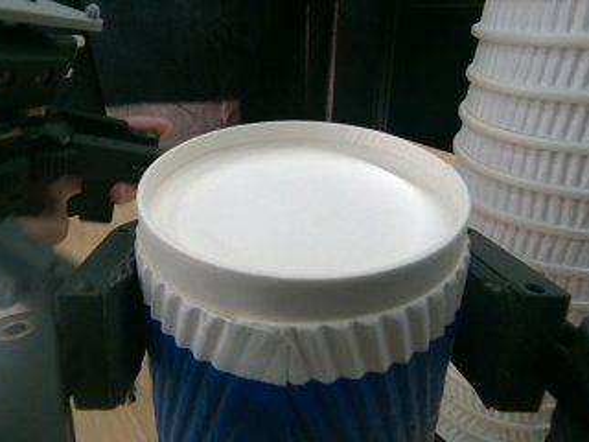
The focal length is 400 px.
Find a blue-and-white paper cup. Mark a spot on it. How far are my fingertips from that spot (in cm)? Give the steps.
Where the fingertips would meet: at (286, 251), depth ≈ 11.2 cm
Blue-and-white paper cup: at (302, 234), depth ≈ 6.9 cm
Forward = object depth - fingertip depth = 6.9 - 11.2 = -4.3 cm
Right of the fingertips ≈ -0.1 cm
Down from the fingertips ≈ -0.6 cm
Total distance = sqrt(forward^2 + right^2 + down^2) = sqrt((-4.3)^2 + (-0.1)^2 + (-0.6)^2) = 4.3 cm
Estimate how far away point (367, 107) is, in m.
1.63
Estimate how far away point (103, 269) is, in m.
0.07
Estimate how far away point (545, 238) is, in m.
0.14
